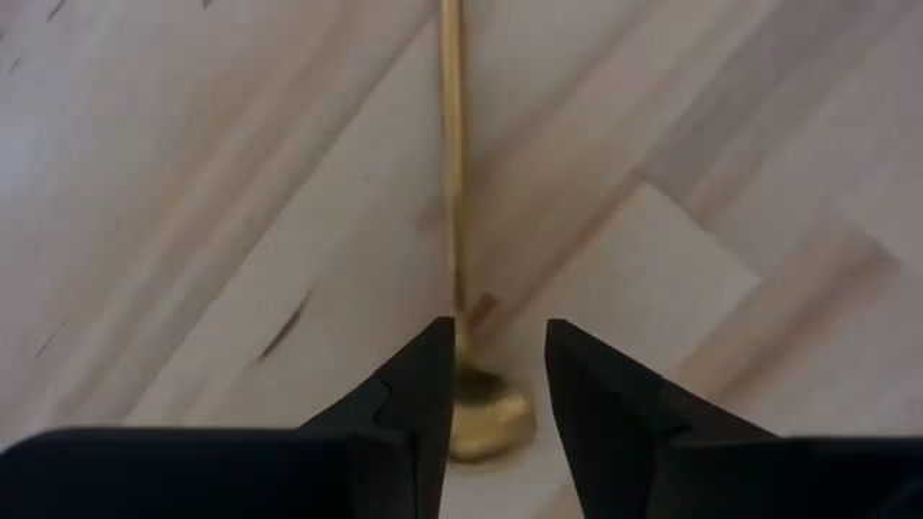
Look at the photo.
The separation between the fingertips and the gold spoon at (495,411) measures 1.0 in.
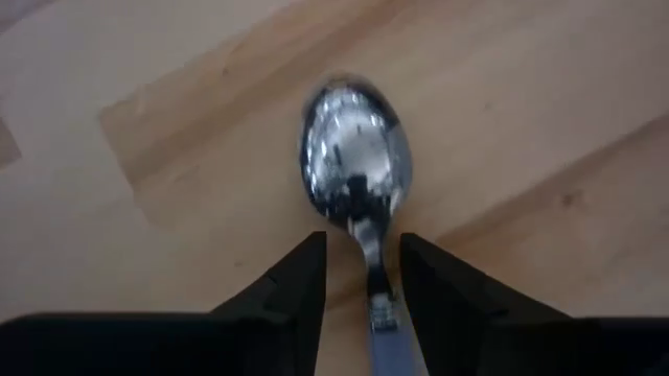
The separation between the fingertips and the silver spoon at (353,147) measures 1.4 in.
